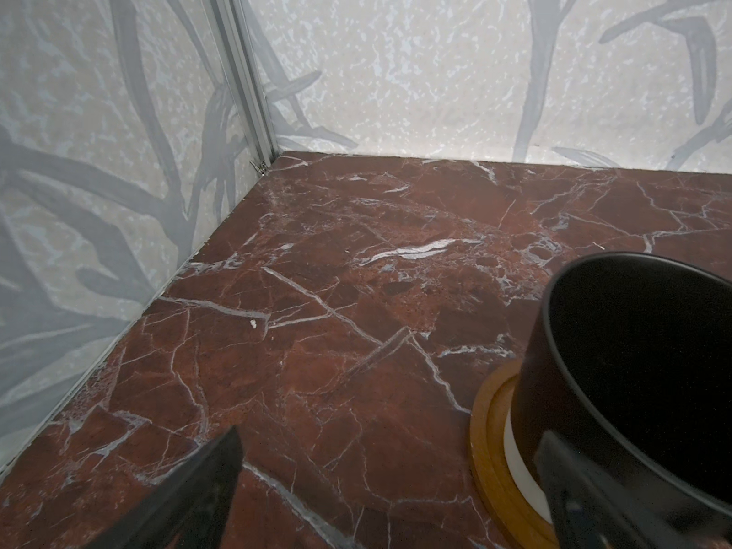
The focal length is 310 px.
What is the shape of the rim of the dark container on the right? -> The rim of the dark container is round.
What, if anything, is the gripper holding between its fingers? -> The gripper does not appear to be holding anything.
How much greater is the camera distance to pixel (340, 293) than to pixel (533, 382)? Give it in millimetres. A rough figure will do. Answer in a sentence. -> I'd say 161 millimeters.
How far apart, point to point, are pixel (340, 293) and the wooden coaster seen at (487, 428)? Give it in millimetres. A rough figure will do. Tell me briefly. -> 150 millimeters or so.
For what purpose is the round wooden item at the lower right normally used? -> Protecting a surface beneath items
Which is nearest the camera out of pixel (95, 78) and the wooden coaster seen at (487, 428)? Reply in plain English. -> The wooden coaster seen at (487, 428), by the look of it.
